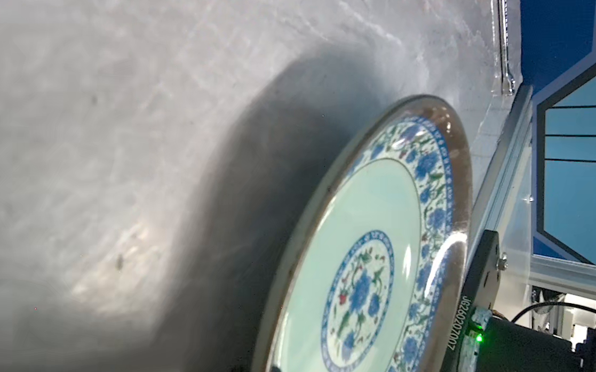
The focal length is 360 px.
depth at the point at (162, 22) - 0.073 m
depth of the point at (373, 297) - 0.156 m
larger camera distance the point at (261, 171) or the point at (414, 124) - the point at (414, 124)
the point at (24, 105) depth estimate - 0.055 m
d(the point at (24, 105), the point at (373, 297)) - 0.139 m
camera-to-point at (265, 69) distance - 0.100 m
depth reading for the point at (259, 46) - 0.097 m
